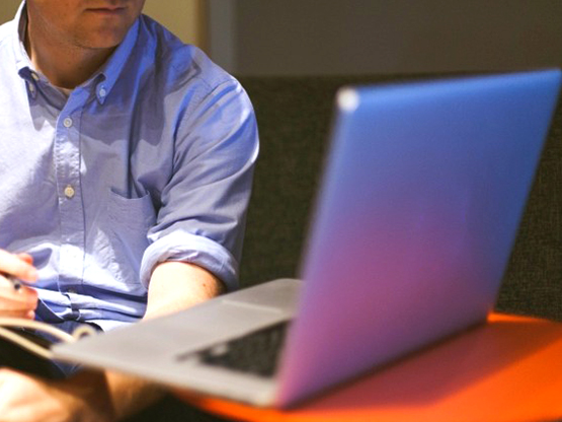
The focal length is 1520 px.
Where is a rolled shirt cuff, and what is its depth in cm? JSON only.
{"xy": [191, 256], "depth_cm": 202.5}
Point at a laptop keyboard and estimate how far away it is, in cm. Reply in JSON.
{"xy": [248, 352], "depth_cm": 160.4}
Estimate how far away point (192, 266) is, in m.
2.037
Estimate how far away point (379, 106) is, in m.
1.451
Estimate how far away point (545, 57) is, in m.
3.017
